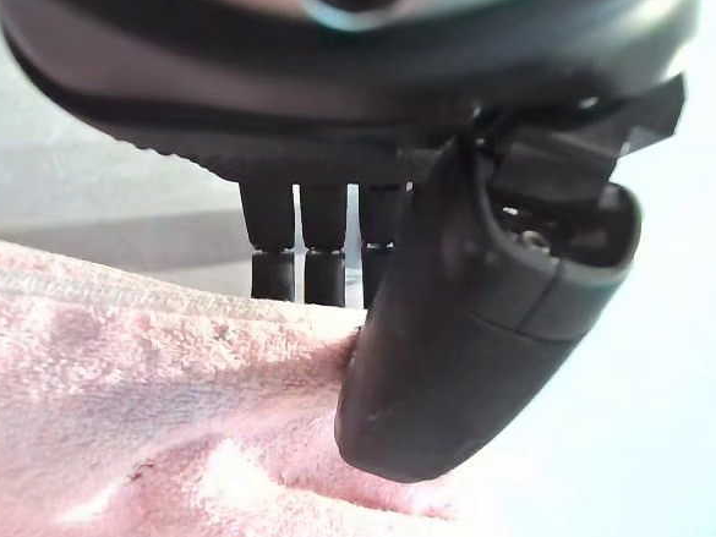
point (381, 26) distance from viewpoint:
4.4 centimeters
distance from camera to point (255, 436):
9.6 centimeters
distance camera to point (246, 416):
9.3 centimeters
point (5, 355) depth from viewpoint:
9.1 centimeters
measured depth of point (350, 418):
8.3 centimeters
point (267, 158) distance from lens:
6.7 centimeters
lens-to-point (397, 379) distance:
7.1 centimeters
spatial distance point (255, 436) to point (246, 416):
0.8 centimeters
